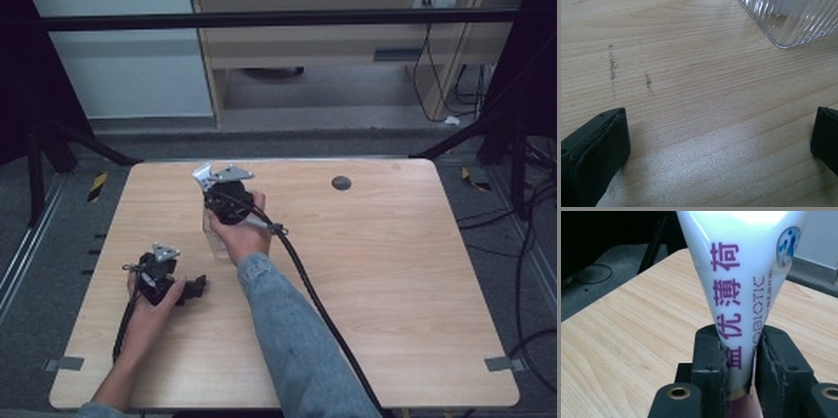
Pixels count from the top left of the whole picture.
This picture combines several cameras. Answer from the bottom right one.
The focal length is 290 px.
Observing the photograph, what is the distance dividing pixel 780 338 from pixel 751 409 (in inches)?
1.03

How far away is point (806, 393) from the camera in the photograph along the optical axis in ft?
0.24

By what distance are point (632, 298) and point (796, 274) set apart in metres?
1.19

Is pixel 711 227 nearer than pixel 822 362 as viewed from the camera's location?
Yes

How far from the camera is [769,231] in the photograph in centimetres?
7.3

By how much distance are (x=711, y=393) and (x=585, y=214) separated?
1514 millimetres

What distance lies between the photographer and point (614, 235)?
1.58 metres

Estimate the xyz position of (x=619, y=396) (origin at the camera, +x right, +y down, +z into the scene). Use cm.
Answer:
(-7.1, 7.3, 25.3)

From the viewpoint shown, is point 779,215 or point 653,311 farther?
point 653,311

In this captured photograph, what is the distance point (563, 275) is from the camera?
4.785 feet

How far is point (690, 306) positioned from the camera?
342mm

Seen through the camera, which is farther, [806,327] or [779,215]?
[806,327]

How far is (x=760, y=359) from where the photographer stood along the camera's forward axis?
0.303ft

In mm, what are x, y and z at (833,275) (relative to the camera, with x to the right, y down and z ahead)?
(633, -182, 1323)

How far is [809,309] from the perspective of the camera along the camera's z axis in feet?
1.05

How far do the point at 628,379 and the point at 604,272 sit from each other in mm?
1479

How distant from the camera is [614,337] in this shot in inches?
12.23

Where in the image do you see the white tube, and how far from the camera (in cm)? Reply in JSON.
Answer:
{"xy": [738, 285], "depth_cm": 8.0}
